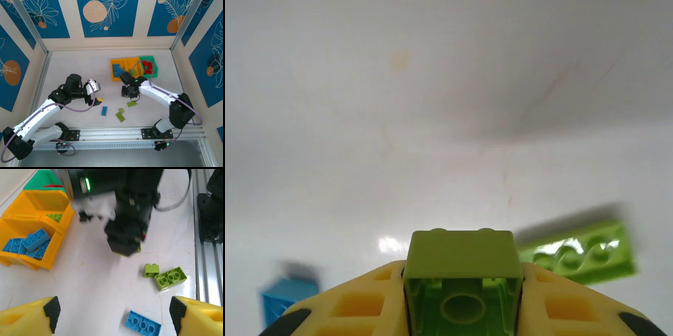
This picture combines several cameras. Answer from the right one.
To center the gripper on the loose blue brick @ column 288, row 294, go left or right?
Left
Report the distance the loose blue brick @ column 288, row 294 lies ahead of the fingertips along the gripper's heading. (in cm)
Approximately 7.2 centimetres
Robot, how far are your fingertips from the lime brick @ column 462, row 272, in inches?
Approximately 0.9 inches
